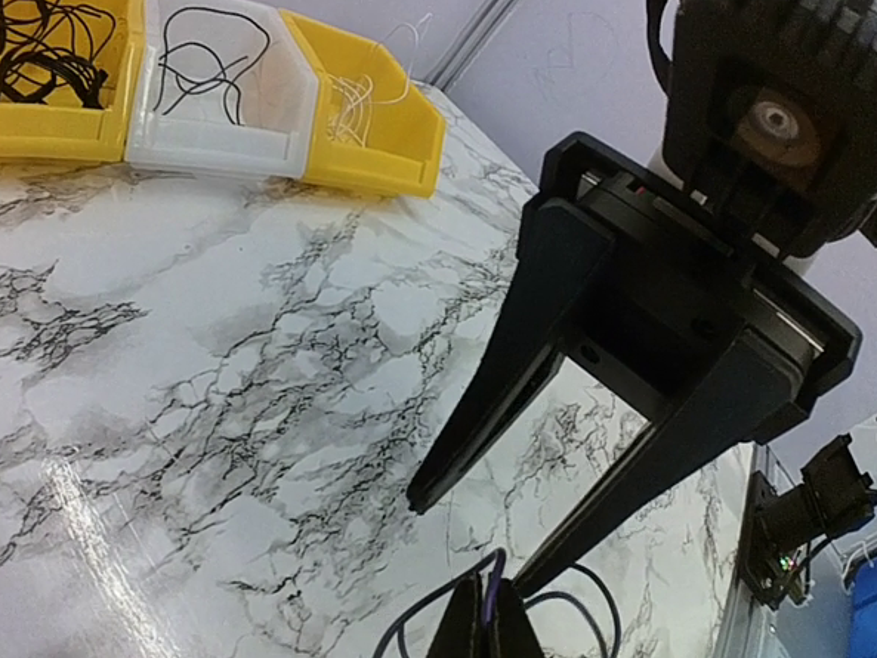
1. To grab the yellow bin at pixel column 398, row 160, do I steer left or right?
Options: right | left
left
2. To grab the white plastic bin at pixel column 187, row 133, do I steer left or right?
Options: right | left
left
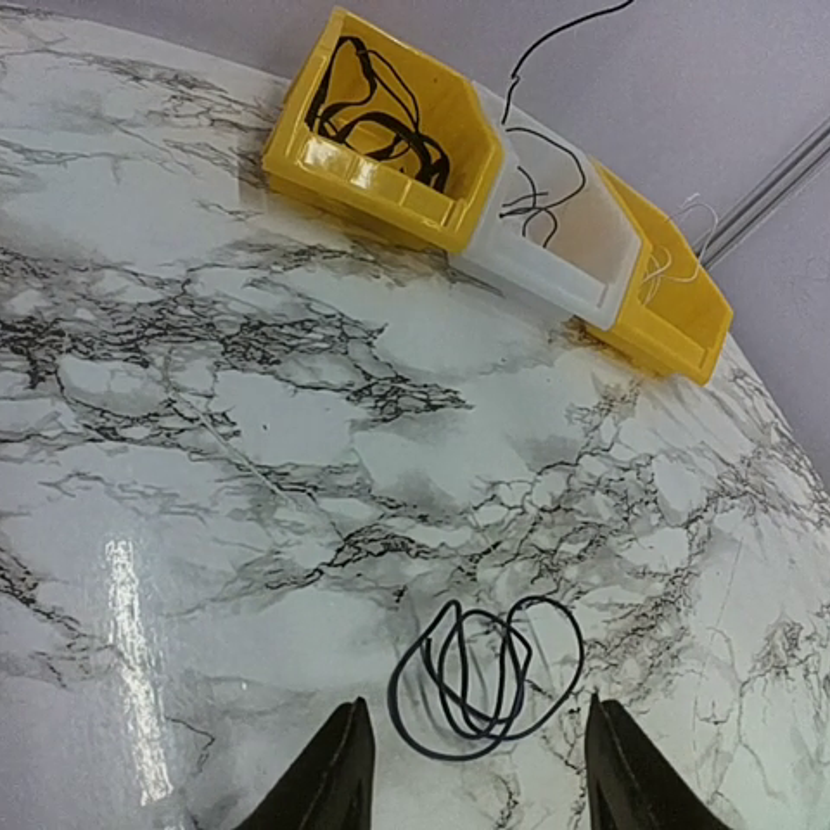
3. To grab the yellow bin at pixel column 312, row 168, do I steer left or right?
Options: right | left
left
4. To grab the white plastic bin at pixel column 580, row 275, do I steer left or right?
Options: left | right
right
